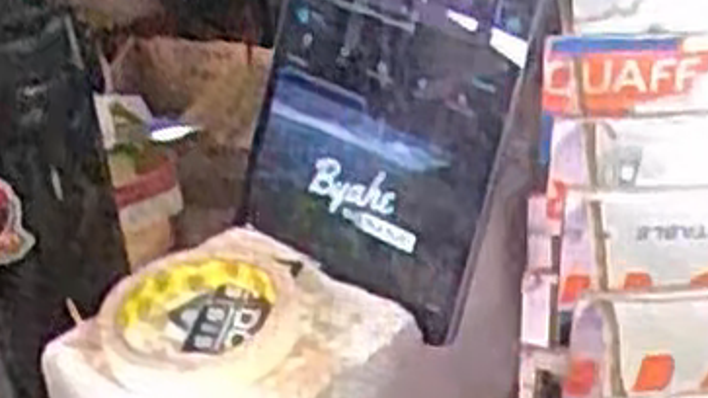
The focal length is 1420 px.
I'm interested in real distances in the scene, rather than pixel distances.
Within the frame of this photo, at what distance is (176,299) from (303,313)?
0.068 metres

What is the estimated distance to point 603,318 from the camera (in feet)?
1.738

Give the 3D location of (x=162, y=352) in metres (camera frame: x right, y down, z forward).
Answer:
(-0.093, 0.076, 0.722)

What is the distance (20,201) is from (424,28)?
22.4cm

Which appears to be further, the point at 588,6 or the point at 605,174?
the point at 588,6

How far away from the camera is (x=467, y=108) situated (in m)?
0.731

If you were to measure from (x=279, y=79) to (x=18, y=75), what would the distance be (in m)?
0.145

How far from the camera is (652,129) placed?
0.648 metres

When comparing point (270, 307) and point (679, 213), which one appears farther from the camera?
point (270, 307)

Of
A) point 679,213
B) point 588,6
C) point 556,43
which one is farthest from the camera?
point 588,6

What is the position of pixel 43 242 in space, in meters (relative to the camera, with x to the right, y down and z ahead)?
(-0.160, 0.023, 0.766)

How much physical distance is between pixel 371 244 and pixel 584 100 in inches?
5.87

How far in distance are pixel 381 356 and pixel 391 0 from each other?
0.193 m

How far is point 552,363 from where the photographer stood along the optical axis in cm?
61.6

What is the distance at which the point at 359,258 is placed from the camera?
79.1 cm

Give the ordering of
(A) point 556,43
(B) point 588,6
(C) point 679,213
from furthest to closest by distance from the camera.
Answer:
(B) point 588,6 → (A) point 556,43 → (C) point 679,213

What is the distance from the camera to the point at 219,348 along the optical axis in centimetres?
72.6

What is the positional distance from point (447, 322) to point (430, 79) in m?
0.129

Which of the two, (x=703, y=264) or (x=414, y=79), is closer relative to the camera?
(x=703, y=264)

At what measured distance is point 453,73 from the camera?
72.9 cm

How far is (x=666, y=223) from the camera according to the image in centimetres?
58.7

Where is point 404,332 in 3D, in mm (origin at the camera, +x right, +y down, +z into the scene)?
(26, 69, 736)

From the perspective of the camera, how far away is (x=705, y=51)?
2.248 feet
